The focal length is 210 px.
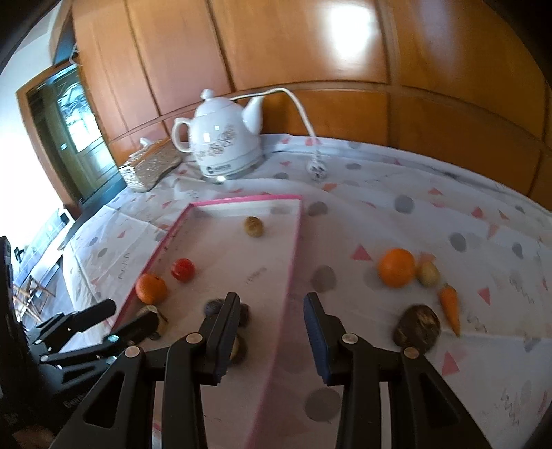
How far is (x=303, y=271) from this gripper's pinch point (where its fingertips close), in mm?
101

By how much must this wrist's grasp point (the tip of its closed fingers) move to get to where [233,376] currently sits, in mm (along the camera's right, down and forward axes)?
(-34, 83, 30)

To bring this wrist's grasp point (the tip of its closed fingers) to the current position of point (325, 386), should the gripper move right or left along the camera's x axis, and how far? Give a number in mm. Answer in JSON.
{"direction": "right", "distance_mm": 44}

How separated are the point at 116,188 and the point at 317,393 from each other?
94.4 centimetres

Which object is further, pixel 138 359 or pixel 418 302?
pixel 418 302

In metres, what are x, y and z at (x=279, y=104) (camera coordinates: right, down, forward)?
(0.020, -0.317, 0.419)

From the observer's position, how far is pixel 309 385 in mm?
145

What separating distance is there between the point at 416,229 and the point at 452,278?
85 mm

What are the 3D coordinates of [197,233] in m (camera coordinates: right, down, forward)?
(-0.113, -0.011, 0.312)

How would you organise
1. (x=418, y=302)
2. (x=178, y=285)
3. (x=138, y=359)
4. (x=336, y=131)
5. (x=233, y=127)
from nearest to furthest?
1. (x=138, y=359)
2. (x=418, y=302)
3. (x=178, y=285)
4. (x=233, y=127)
5. (x=336, y=131)

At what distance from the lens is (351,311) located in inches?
7.30

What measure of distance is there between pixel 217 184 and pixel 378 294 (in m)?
0.364

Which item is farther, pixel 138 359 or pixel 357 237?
pixel 357 237

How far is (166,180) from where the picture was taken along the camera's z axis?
1.733 ft

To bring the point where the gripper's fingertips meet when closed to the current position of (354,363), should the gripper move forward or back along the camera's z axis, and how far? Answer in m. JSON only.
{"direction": "back", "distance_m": 0.067}

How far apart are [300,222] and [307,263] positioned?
53 mm

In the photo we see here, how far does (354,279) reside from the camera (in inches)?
8.34

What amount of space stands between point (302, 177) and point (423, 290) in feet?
0.890

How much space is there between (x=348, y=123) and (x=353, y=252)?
0.304m

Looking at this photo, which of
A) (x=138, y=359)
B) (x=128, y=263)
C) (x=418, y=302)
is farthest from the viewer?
(x=128, y=263)

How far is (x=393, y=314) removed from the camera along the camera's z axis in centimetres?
17.4

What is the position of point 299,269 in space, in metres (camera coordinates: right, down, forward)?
(0.031, 0.030, 0.228)

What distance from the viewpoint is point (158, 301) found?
0.714 feet

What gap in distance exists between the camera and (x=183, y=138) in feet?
2.170

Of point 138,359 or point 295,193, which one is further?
point 295,193

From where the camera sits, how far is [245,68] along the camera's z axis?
380mm

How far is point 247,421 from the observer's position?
12.7 cm
